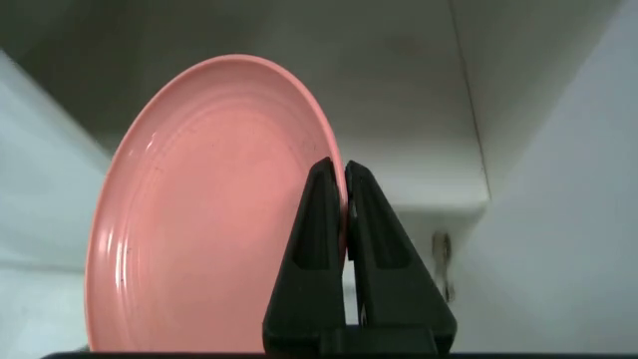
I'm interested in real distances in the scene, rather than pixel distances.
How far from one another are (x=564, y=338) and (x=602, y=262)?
0.062 meters

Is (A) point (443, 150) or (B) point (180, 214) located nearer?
(B) point (180, 214)

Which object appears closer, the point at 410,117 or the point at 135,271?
the point at 135,271

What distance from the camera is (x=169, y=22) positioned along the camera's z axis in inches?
22.12

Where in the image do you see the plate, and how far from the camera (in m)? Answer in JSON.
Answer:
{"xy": [208, 199], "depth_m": 0.164}

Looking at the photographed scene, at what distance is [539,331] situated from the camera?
0.215m

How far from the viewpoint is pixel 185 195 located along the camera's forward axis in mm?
172

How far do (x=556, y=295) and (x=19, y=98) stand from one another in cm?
39.0

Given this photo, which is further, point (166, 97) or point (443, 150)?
point (443, 150)

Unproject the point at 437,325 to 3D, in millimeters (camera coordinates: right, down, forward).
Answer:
(25, 30, 67)

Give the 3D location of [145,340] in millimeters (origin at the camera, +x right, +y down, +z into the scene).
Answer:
(-87, 82, 167)

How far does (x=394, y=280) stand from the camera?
2.99 inches

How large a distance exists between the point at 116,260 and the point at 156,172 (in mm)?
55

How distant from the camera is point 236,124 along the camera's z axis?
156 mm

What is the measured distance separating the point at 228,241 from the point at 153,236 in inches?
2.12

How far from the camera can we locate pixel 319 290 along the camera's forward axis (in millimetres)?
73

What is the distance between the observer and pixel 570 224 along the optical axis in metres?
0.179

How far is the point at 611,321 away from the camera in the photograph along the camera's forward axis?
155 mm
